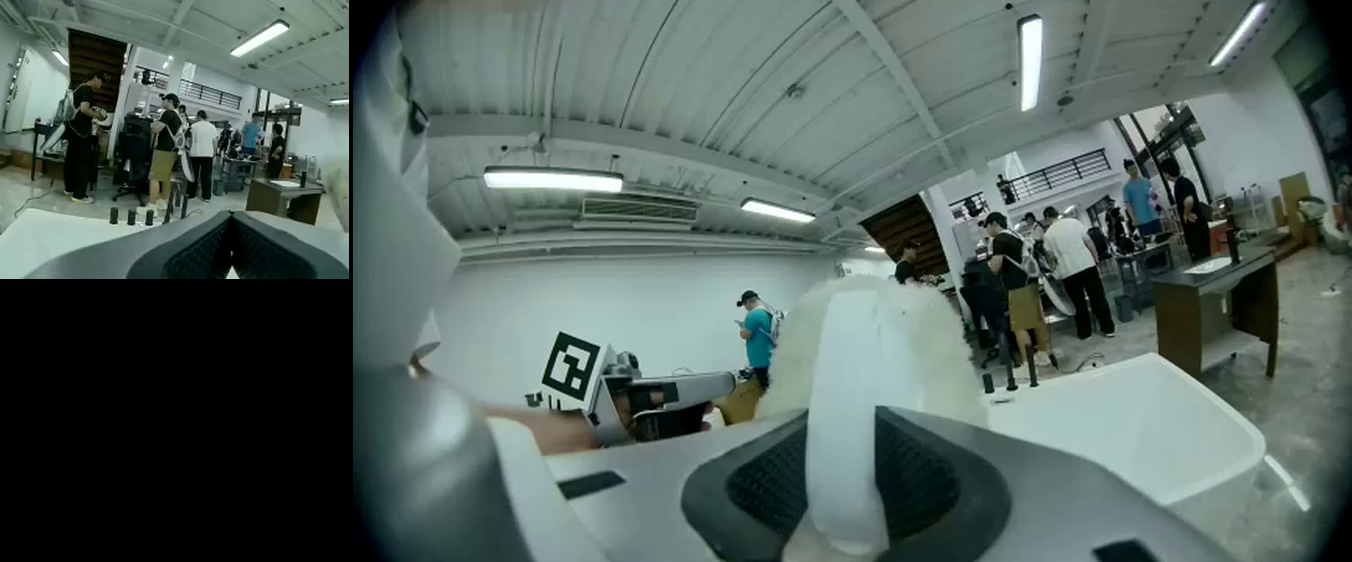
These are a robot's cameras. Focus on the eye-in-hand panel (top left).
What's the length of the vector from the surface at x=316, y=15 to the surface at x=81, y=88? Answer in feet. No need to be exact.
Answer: 11 feet
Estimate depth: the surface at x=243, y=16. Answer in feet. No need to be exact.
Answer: 7 feet
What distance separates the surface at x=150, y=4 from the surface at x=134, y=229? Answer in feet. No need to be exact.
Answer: 9 feet
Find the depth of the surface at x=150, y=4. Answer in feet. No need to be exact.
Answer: 8 feet
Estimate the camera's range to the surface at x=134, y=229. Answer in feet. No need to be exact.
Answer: 3 feet
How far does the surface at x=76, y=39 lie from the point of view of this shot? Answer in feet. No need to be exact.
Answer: 12 feet
